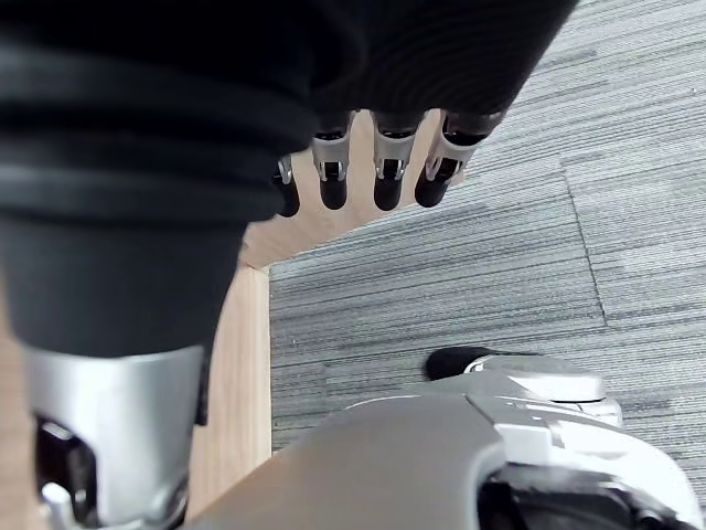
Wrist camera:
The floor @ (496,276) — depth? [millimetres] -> 592 mm.
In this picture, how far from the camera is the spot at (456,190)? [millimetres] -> 660 mm.
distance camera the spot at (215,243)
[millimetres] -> 61 mm.
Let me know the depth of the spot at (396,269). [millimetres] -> 654 mm.
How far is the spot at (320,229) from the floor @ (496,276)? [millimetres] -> 332 mm.
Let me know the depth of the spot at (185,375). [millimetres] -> 67 mm.
